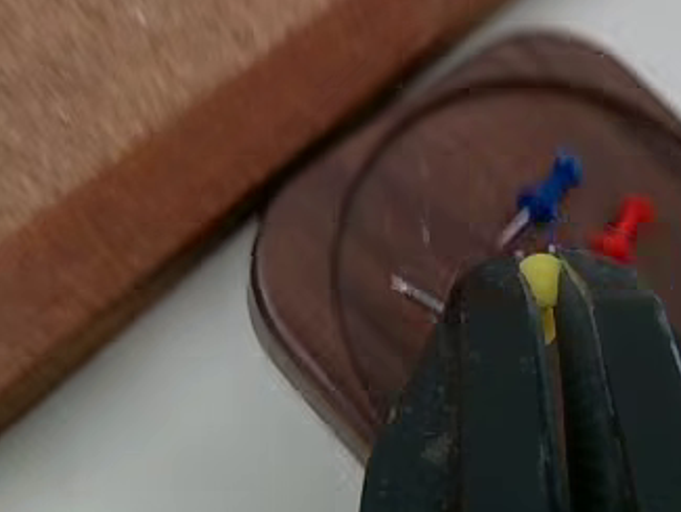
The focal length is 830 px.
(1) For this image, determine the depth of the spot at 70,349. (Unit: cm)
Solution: 12.7 centimetres
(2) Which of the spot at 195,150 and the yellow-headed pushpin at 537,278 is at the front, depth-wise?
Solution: The yellow-headed pushpin at 537,278
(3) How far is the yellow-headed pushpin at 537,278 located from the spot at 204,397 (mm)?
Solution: 67 millimetres
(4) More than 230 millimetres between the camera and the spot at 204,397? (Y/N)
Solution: N
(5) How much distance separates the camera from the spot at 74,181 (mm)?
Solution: 134 millimetres
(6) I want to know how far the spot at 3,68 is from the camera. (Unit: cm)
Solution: 14.1 centimetres
